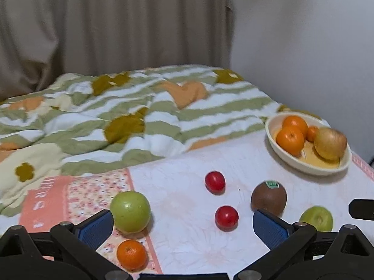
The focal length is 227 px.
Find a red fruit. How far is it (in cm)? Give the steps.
Pixel: (226, 217)
Opposite edges: (214, 218), (239, 218)
Apparent size = 239 − 214 = 25 px
True size ≈ 3.3 cm
Depth = focal length × true size / apparent size = 227 × 3.3 / 25 = 30.0 cm
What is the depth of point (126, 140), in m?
0.720
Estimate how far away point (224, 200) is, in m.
0.334
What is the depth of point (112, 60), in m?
1.290
